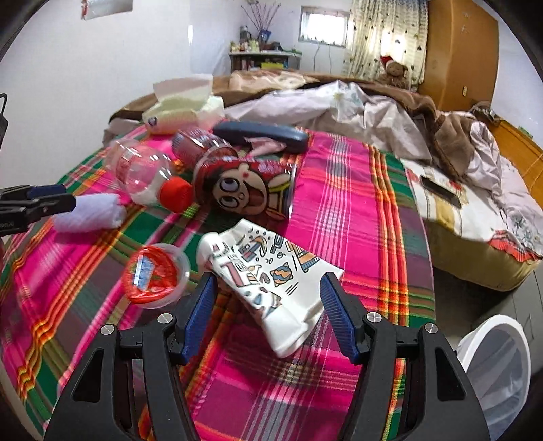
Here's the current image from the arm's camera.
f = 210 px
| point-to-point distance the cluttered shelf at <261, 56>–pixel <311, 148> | 92.5 in |
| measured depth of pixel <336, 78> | 42.6 in |
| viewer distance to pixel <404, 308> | 5.2 in |
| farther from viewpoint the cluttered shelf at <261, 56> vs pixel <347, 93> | the cluttered shelf at <261, 56> |
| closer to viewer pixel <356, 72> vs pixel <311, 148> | pixel <311, 148> |
